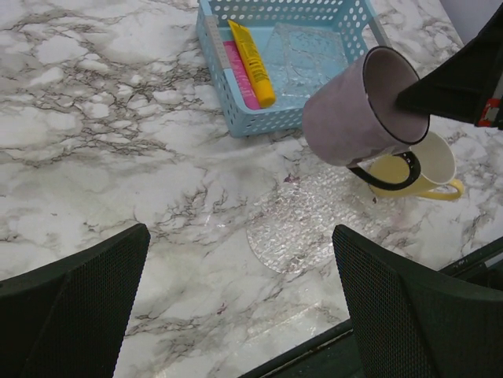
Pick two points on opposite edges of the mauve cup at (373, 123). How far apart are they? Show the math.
True span ≈ 11.5 cm
Edge pixels: (337, 76), (417, 178)
Apparent span = √((417 - 337)² + (178 - 76)²) = 130 px
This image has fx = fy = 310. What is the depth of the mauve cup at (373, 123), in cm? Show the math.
Depth = focal length · true span / apparent span = 310 · 11.5 / 130 = 27.4 cm
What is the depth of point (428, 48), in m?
0.672
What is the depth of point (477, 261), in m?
0.530
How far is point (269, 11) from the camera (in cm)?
49.0
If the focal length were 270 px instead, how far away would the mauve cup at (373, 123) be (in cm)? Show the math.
Depth = focal length · true span / apparent span = 270 · 11.5 / 130 = 23.9 cm
